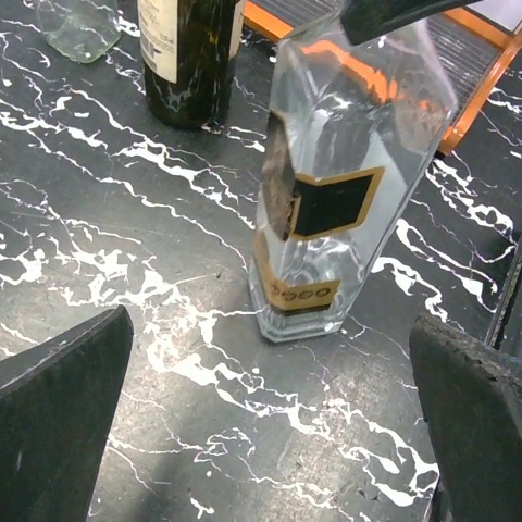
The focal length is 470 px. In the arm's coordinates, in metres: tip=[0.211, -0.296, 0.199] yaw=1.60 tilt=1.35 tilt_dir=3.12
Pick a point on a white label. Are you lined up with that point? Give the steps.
White label: at (149, 38)
Spot straight below the gripper: (214, 414)
Error right in the image ≈ -0.067 m
Error up in the image ≈ 0.240 m
Image right, in the arm's axes = (cos(yaw), sin(yaw)) = (cos(1.60), sin(1.60)) = (-0.029, 1.000)
Image up, in the arm's axes = (-sin(yaw), cos(yaw)) = (-1.000, -0.029)
Move = error right × image right + error up × image up = -0.067 × (-0.029, 1.000) + 0.240 × (-1.000, -0.029) = (-0.238, -0.074) m
Target = tip + move = (0.211, -0.296) + (-0.238, -0.074) = (-0.027, -0.370) m
Distance to move = √((-0.238)² + (-0.074)²) = 0.249 m
Lined up (within 0.02 m)? 0.249 ≥ 0.02, so no
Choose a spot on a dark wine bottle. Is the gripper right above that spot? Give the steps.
Dark wine bottle: at (191, 27)
Spot straight below the gripper: (214, 414)
Error right in the image ≈ -0.037 m
Error up in the image ≈ 0.229 m
Image right, in the arm's axes = (cos(yaw), sin(yaw)) = (cos(1.60), sin(1.60)) = (-0.029, 1.000)
Image up, in the arm's axes = (-sin(yaw), cos(yaw)) = (-1.000, -0.029)
Move = error right × image right + error up × image up = -0.037 × (-0.029, 1.000) + 0.229 × (-1.000, -0.029) = (-0.228, -0.044) m
Target = tip + move = (0.211, -0.296) + (-0.228, -0.044) = (-0.017, -0.340) m
Distance to move = √((-0.228)² + (-0.044)²) = 0.232 m
Lined up (within 0.02 m)? 0.232 ≥ 0.02, so no
